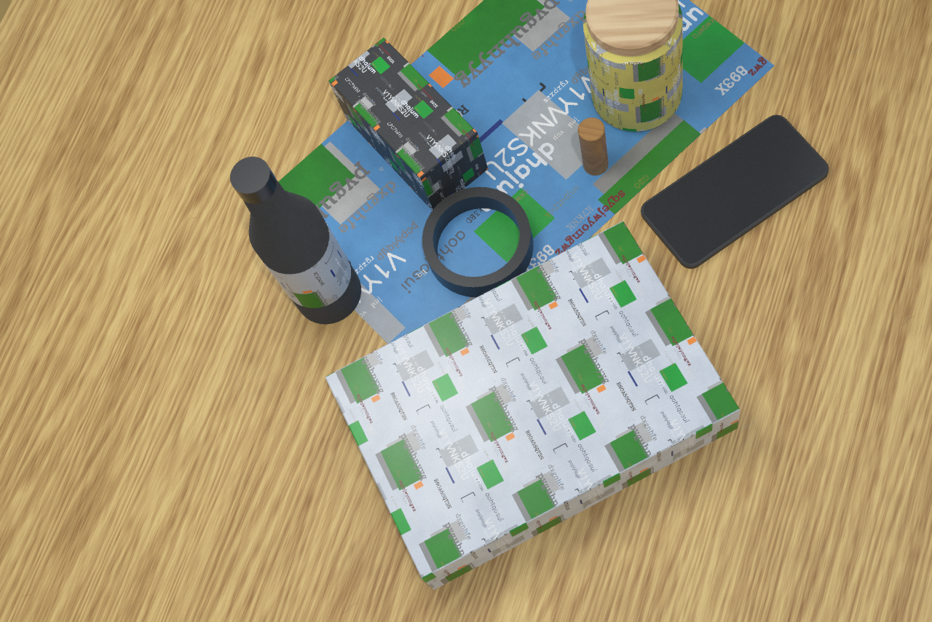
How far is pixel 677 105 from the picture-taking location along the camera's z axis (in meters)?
1.17

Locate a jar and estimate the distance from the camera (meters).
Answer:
(634, 60), 1.066 meters

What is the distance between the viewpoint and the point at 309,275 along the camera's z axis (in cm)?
105.9

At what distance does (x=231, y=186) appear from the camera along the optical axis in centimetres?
122.1

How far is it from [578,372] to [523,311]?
7.0cm

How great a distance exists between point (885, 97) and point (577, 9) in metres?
0.29

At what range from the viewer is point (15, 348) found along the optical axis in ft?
3.92

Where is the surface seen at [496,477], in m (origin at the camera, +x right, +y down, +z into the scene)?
(0.024, 0.130, 1.028)

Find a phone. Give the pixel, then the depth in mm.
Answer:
[734, 191], 1134 mm

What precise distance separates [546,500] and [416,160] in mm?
312

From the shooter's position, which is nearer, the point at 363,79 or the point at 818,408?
the point at 818,408

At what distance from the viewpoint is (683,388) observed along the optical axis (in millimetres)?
1031

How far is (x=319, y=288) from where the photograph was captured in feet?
3.56

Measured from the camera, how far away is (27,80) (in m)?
1.30

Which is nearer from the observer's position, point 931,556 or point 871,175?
point 931,556

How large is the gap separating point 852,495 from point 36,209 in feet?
2.56

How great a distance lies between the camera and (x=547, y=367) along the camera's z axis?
105.4cm

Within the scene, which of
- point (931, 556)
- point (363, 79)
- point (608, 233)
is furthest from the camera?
point (363, 79)

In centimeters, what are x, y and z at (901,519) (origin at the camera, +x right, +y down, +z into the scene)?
(33.9, 16.2, 102.3)
